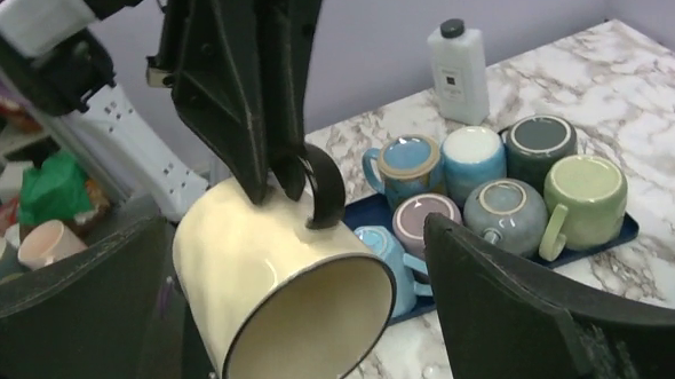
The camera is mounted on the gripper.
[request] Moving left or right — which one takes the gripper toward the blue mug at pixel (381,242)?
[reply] right
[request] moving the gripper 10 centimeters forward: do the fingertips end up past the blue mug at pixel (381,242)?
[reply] no
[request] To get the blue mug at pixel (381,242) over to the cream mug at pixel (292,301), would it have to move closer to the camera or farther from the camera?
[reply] closer
